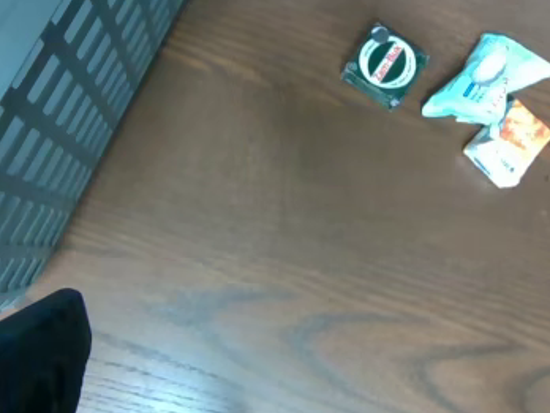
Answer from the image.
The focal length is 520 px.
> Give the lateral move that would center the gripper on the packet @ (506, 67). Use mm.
right 168 mm
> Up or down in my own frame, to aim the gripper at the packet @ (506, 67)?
down
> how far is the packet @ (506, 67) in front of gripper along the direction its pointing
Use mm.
404 mm
